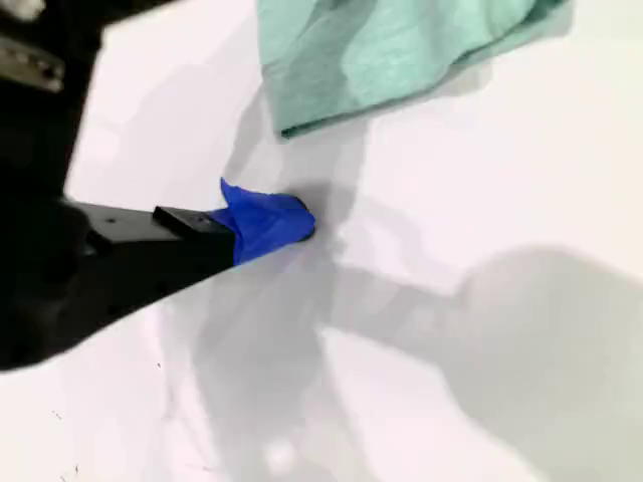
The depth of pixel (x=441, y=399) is 3.9 inches.
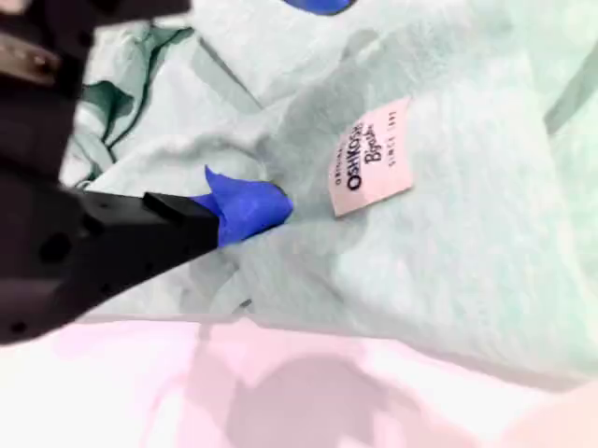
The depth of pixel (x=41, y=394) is 7.5 inches.
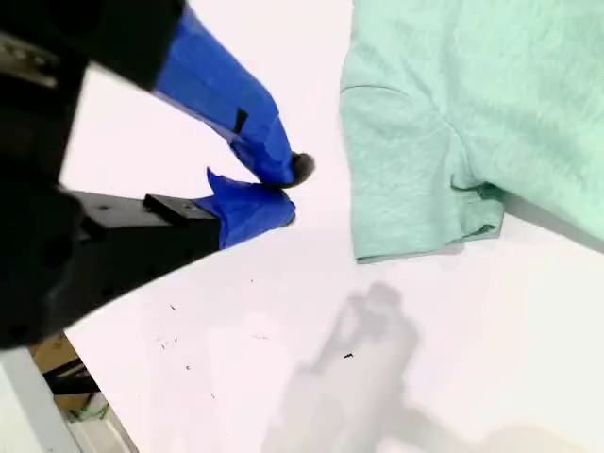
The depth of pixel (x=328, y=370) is 7.9 inches.
